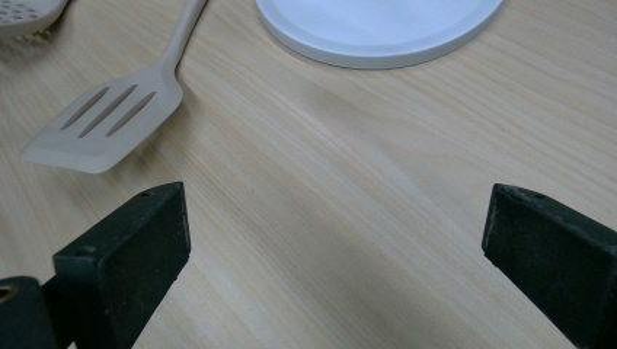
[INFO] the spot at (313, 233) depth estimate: 7.4in
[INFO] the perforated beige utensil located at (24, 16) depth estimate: 10.7in
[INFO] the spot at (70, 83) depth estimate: 10.3in
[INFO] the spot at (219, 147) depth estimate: 8.6in
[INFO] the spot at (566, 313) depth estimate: 2.7in
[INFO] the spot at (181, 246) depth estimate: 3.4in
